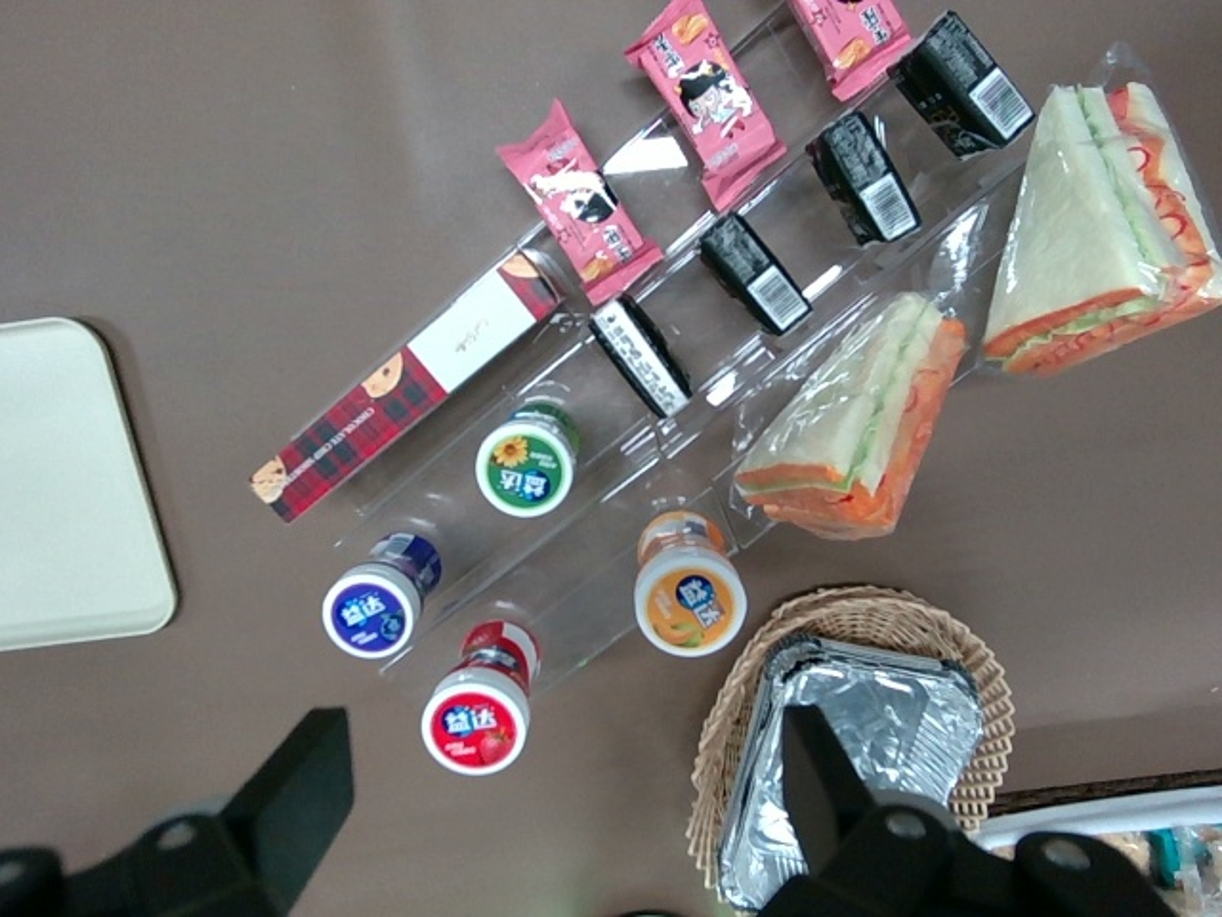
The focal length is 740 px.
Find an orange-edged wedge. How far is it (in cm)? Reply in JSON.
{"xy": [850, 426], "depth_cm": 33.5}
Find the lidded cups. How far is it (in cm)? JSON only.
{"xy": [480, 723], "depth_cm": 38.1}
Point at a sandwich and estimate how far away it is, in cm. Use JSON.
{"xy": [1108, 213], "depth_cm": 32.3}
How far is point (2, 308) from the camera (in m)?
0.573
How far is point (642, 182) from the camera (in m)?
0.536
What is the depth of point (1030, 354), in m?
0.384
